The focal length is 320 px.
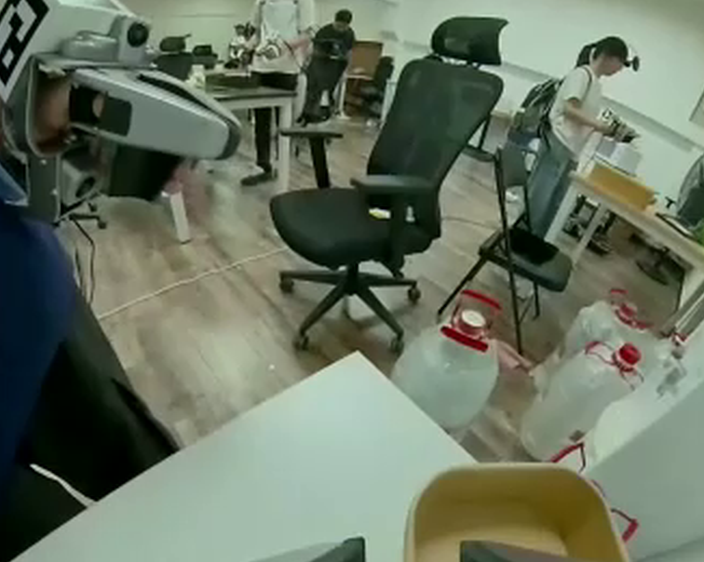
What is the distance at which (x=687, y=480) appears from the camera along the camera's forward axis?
0.314m

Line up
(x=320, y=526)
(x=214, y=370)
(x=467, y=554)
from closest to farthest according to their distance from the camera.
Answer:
(x=467, y=554)
(x=320, y=526)
(x=214, y=370)

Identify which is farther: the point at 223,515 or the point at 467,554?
the point at 223,515

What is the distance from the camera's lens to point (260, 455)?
17.9 centimetres

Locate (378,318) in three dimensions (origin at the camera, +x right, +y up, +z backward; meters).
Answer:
(0.122, -0.171, -1.503)

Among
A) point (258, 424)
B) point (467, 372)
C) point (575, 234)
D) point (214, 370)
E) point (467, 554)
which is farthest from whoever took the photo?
point (575, 234)

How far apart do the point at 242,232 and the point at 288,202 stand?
33.60 inches

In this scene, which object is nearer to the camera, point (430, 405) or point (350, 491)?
point (350, 491)

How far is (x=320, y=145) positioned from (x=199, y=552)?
1420mm

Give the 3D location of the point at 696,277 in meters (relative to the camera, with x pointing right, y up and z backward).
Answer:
(3.313, 0.310, -2.228)

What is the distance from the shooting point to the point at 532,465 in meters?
0.135

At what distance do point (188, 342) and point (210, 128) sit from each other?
4.265ft

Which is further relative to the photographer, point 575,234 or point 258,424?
point 575,234

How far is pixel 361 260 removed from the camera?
1.119 metres

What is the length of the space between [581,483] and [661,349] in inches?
47.32

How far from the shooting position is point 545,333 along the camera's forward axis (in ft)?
5.183

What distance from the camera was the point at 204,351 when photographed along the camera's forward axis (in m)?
1.261

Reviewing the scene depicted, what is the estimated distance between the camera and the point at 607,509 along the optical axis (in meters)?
0.111

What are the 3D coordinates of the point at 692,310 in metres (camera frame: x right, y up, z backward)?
(2.349, -0.016, -1.578)

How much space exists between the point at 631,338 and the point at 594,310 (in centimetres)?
17.9

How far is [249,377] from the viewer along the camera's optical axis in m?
1.177

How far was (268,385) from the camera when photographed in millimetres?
1150

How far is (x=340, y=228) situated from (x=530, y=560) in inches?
44.08
